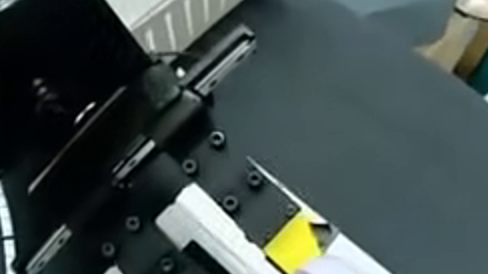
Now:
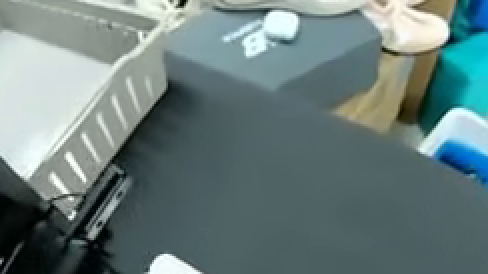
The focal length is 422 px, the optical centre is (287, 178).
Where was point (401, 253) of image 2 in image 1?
[462, 193]
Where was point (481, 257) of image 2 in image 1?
out of view
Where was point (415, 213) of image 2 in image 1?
[480, 158]
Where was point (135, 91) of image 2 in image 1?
out of view
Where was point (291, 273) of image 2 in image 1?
[356, 189]
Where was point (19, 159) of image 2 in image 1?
hidden
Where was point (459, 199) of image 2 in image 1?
out of view
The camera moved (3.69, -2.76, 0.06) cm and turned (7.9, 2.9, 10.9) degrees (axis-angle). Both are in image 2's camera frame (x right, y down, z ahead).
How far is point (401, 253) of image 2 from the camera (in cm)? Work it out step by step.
In image 1: (462, 193)
Lens distortion: too large to triangulate
Depth by eye ≈ 31.0 cm
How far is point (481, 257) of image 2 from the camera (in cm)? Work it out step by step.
In image 1: out of view, so can't triangulate
Depth by eye ≈ 30.6 cm
